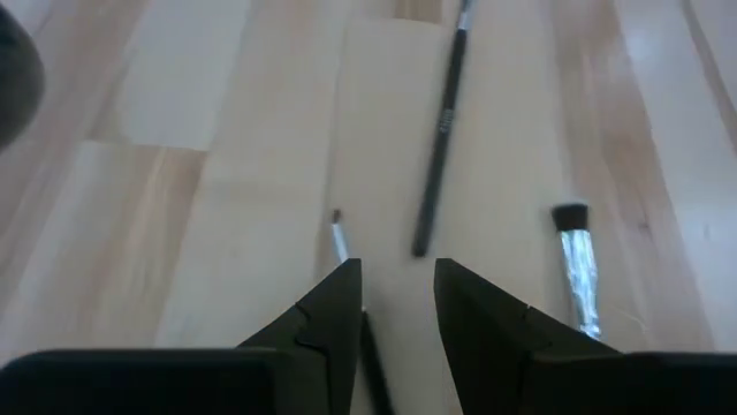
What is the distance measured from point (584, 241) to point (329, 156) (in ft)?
0.31

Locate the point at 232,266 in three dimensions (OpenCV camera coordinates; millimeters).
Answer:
(-44, 18, 119)

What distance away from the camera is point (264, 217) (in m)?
0.13

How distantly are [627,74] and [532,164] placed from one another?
0.07m

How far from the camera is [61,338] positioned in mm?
106

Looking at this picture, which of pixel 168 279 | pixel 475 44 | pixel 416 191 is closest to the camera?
pixel 168 279

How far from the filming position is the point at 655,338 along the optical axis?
12.2 centimetres

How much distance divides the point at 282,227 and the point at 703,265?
15.1 centimetres

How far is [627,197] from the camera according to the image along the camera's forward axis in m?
0.14

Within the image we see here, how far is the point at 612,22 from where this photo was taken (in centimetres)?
18.3

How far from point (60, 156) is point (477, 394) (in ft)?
0.49

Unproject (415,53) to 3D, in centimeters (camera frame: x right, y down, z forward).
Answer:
(1.9, -6.9, 16.2)

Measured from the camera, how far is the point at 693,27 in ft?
0.61

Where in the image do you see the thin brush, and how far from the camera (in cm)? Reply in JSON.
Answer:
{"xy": [342, 247], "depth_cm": 12.5}

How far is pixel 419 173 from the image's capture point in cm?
13.9

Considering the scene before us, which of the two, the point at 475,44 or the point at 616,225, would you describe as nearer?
the point at 616,225

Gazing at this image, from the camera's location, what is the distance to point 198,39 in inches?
6.08

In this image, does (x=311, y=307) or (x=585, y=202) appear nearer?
(x=311, y=307)

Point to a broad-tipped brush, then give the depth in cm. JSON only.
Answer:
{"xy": [575, 259], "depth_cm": 12.8}

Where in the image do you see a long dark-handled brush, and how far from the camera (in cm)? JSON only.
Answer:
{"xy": [440, 128], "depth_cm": 14.7}
